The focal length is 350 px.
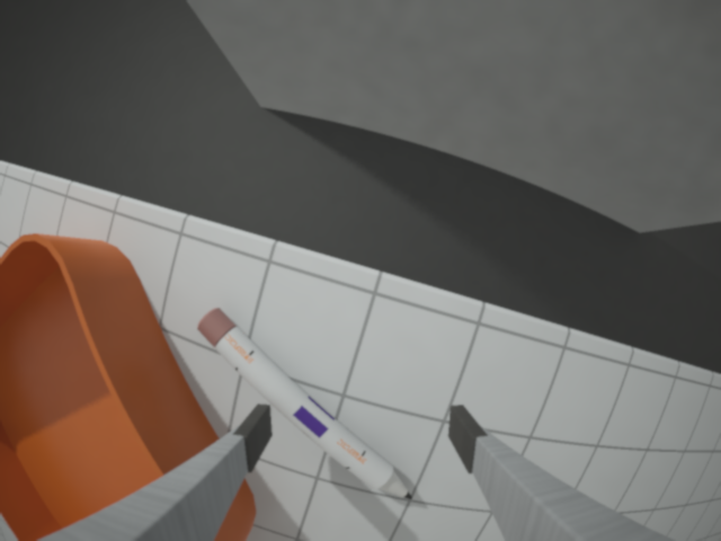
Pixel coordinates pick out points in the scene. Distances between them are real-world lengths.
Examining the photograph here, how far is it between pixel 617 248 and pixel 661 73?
2.303ft

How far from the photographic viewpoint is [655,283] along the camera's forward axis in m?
0.830

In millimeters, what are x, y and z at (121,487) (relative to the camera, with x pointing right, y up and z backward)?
(-154, -139, -155)

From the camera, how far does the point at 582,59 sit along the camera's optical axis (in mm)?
336

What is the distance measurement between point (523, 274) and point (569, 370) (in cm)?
77.2

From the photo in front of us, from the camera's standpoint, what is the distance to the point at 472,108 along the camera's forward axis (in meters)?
0.590

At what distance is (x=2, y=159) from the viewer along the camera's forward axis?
0.920 m

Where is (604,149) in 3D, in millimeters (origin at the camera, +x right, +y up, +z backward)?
(468, 232, -524)

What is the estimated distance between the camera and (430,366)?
151mm

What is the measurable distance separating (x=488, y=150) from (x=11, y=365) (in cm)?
89.1

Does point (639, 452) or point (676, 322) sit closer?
point (639, 452)

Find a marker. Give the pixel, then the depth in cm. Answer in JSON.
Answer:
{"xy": [297, 404], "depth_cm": 14.0}

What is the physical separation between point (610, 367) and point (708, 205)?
0.743 m

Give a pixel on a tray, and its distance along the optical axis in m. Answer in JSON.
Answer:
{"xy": [73, 398], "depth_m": 0.156}

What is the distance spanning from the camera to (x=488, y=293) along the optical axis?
2.794 feet

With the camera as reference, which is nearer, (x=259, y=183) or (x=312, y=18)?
(x=312, y=18)

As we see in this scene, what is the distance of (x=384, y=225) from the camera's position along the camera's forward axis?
0.861 metres

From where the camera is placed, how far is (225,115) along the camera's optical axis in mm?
876
